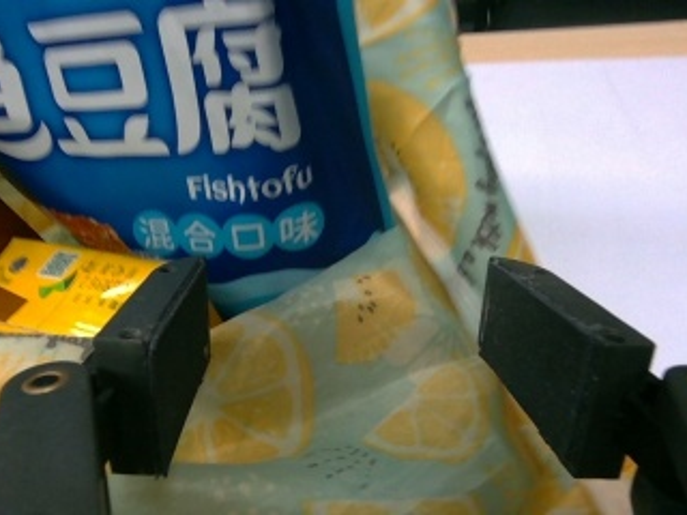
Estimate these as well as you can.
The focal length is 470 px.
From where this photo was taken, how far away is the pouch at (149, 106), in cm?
12.2 centimeters
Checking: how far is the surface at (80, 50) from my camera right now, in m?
0.117 meters
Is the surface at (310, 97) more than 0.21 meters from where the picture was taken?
no
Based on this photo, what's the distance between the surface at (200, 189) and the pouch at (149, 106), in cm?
2.7 centimeters
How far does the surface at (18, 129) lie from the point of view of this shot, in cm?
13.2 centimeters
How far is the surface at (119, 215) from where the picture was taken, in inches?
5.6 inches
